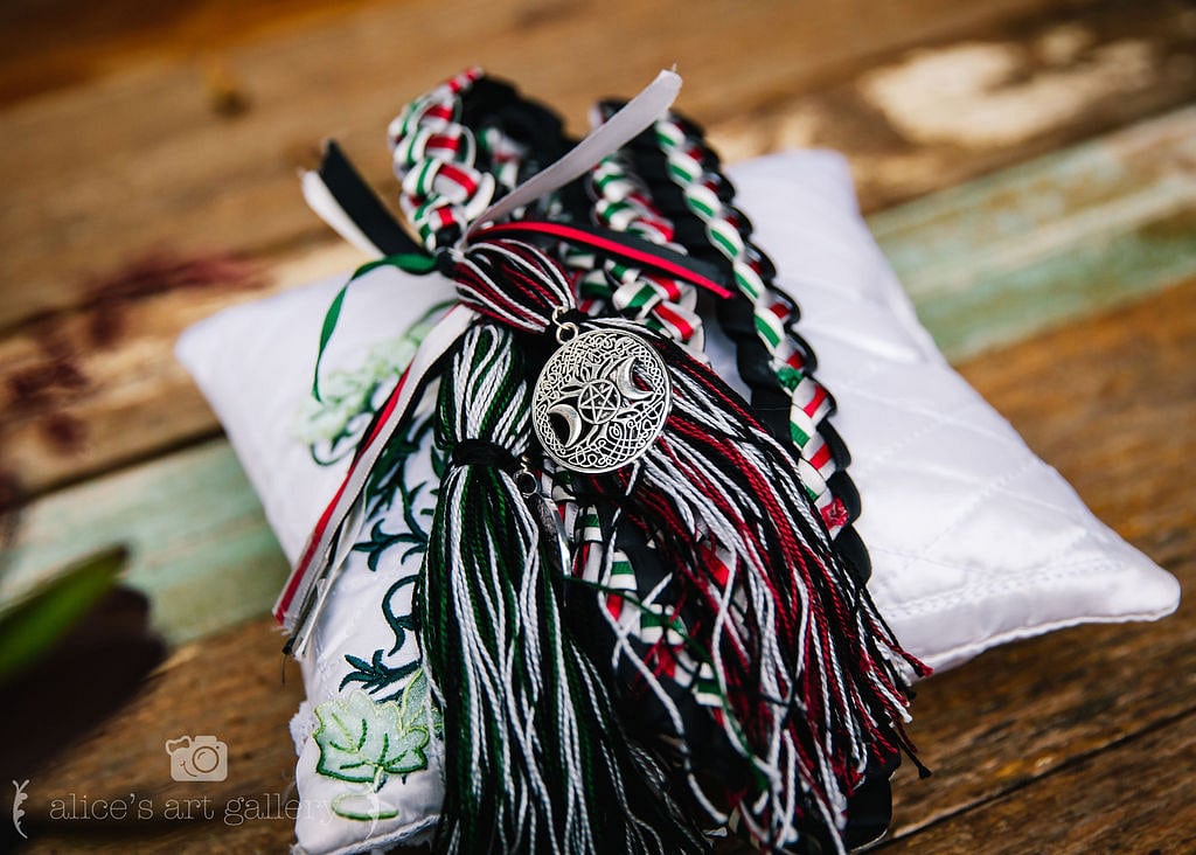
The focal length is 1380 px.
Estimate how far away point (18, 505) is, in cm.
39.4
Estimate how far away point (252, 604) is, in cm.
36.4
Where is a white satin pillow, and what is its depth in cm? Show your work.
Pixel: (881, 374)
Opposite edges: (199, 324), (1175, 583)
Apparent span = sqrt((1175 - 199)^2 + (583 - 324)^2) = 1010 px
True span: about 22.8 cm
Depth = focal length * true span / apparent span = 1380 * 22.8 / 1010 = 31.2 cm
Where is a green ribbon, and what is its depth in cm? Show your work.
Pixel: (339, 300)
Opposite edges: (311, 394), (408, 252)
Apparent span = sqrt((408 - 311)^2 + (394 - 252)^2) = 172 px
True span: about 4.1 cm
Depth = focal length * true span / apparent span = 1380 * 4.1 / 172 = 32.9 cm
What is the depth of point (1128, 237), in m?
0.426
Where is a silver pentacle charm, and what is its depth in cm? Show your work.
Pixel: (600, 401)
Opposite edges: (556, 460), (645, 342)
Apparent span = sqrt((645 - 556)^2 + (460 - 342)^2) = 148 px
True span: about 2.9 cm
Depth = focal length * true span / apparent span = 1380 * 2.9 / 148 = 27.0 cm
